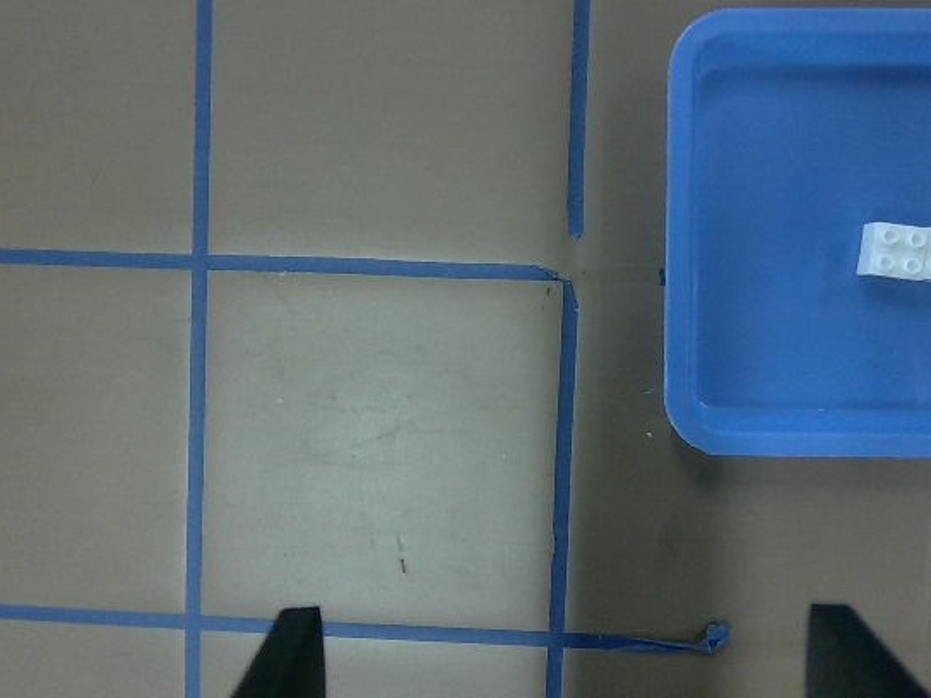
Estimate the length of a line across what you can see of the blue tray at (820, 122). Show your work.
Real span: about 26.2 cm
Edge pixels: (858, 11), (858, 454)
Span in pixels = 454 - 11 = 443 px
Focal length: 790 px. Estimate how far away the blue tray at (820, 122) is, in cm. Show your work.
Distance from the camera = focal length * real span / span in pixels = 790 * 26.2 / 443 = 46.7 cm
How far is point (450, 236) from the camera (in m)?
0.511
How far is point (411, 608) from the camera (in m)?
0.525
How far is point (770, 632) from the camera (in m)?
0.518
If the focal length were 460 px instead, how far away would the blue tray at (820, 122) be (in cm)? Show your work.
Distance from the camera = focal length * real span / span in pixels = 460 * 26.2 / 443 = 27.2 cm
